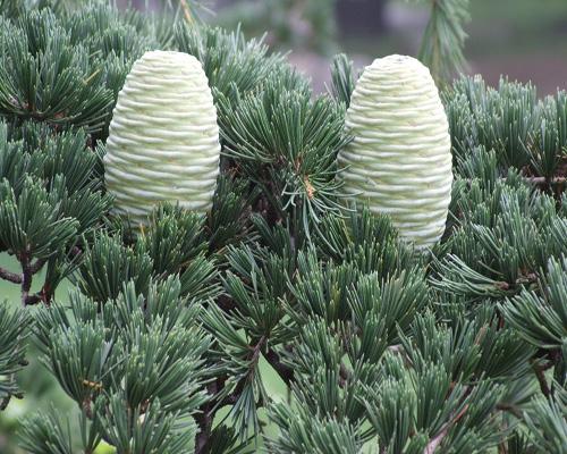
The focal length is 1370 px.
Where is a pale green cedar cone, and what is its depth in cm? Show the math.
Pixel: (399, 149)
Opposite edges: (386, 58), (417, 246)
Apparent size = √((417 - 386)² + (246 - 58)²) = 191 px
Physical size ≈ 8.5 cm
Depth = focal length × physical size / apparent size = 1370 × 8.5 / 191 = 61.0 cm
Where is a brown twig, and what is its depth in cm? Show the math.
Pixel: (25, 277)
Opposite edges: (25, 305), (26, 252)
Apparent size = √((26 - 25)² + (305 - 252)²) = 53 px
Physical size ≈ 2.2 cm
Depth = focal length × physical size / apparent size = 1370 × 2.2 / 53 = 56.9 cm
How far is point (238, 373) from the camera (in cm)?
56.0
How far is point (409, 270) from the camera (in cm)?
57.2
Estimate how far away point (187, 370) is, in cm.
51.6
